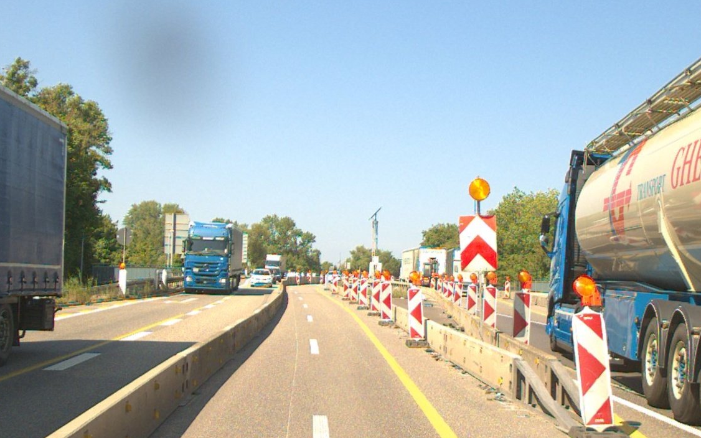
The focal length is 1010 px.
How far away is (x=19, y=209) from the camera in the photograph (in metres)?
15.5

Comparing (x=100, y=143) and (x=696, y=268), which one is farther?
(x=100, y=143)

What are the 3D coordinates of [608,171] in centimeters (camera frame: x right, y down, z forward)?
(424, -74, 1654)

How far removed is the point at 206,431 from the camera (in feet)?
31.2

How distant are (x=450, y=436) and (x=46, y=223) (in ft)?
32.6

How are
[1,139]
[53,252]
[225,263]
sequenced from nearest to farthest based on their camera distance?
[1,139]
[53,252]
[225,263]

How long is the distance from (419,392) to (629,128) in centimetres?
527

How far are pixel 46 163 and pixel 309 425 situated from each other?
8.99m

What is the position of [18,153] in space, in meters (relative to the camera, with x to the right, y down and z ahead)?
(-5.11, -0.96, 15.56)

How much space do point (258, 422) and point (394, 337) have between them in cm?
1396

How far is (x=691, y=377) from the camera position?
1019cm

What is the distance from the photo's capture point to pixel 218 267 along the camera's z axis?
57341 mm

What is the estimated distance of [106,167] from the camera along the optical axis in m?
52.3

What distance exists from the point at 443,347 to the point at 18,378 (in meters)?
7.93

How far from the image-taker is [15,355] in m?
15.6

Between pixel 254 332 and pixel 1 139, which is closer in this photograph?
pixel 1 139

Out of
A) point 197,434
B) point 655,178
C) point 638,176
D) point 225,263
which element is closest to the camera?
point 197,434

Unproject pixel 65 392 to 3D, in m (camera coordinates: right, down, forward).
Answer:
(-3.53, 2.05, 12.38)

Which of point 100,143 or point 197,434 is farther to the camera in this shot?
point 100,143

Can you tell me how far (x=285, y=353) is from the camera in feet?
62.9

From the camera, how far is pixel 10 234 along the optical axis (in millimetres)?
15061

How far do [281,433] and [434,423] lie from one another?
1.66 metres

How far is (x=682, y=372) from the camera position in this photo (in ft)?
35.0
